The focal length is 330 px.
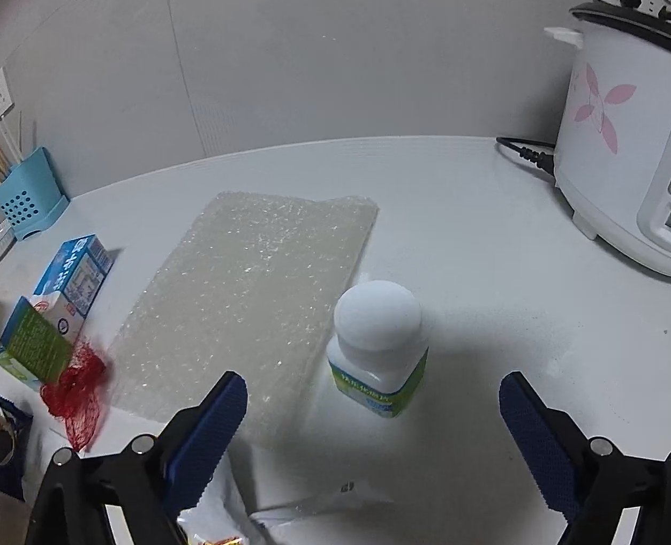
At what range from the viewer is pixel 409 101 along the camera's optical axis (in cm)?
36.2

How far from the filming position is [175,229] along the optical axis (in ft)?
1.04

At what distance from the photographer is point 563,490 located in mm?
51

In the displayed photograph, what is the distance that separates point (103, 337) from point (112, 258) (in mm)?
112

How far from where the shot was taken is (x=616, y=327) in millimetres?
174

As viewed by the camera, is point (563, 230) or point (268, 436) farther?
point (563, 230)

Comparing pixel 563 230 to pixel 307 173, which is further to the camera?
pixel 307 173

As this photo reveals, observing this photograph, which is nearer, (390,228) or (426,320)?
(426,320)

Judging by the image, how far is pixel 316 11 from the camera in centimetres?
28.4

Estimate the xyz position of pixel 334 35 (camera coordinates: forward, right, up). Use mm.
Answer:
(306, -10, 270)

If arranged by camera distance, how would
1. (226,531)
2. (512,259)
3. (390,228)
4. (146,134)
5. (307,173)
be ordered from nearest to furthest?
1. (226,531)
2. (512,259)
3. (390,228)
4. (307,173)
5. (146,134)

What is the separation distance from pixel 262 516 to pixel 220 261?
0.20 m

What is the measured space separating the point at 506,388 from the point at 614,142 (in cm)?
21.8

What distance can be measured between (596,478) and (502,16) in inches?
16.81

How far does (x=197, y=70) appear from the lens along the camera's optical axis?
33.4 cm

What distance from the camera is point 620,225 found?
0.19 meters

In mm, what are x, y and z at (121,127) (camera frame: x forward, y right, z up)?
(382, -326, 216)

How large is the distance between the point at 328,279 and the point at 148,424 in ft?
0.54

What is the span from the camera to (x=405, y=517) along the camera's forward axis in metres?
0.13

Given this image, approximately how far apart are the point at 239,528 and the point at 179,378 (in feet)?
0.36

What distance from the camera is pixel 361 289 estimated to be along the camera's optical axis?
14.4cm

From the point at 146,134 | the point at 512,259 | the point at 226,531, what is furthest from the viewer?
the point at 146,134

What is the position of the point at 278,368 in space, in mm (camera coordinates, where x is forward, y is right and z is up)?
(195, -36, -58)
